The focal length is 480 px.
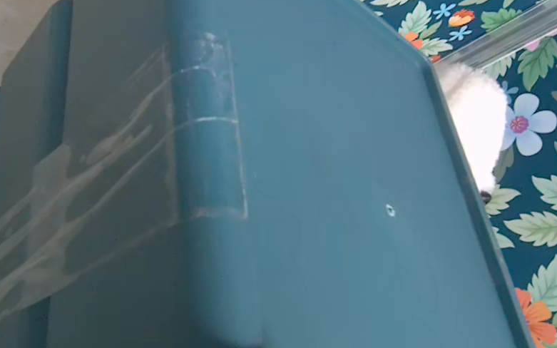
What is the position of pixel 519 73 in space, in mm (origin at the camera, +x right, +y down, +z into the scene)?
(368, -150, 795)

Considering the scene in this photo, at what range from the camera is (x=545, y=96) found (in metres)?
0.766

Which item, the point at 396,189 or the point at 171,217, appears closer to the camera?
the point at 171,217

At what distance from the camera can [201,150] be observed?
0.101 metres

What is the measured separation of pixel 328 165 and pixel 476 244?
0.109 meters

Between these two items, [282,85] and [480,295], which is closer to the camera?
[282,85]

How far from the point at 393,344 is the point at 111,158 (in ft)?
0.324

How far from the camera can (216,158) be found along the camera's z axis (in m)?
0.101

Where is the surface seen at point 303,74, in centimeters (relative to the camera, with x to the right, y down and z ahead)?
(0.8, -3.3, 16.9)

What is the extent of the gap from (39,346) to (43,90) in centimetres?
8.6

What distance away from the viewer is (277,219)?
0.430 ft

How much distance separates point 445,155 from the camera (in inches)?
9.84

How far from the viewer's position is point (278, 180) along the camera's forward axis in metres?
0.137

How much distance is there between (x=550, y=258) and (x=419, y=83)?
1.889ft

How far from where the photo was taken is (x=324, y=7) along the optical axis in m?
0.203

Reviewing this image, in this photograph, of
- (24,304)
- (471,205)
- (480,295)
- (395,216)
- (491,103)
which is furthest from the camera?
(491,103)

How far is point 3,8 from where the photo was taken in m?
0.328

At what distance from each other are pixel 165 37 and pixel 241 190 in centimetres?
4.5

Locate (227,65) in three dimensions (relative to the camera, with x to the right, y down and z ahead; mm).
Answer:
(-14, -26, 121)

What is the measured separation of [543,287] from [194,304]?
75.6 centimetres

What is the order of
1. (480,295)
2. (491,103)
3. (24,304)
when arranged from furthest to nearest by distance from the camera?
(491,103) > (480,295) > (24,304)

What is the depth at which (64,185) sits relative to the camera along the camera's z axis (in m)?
0.137
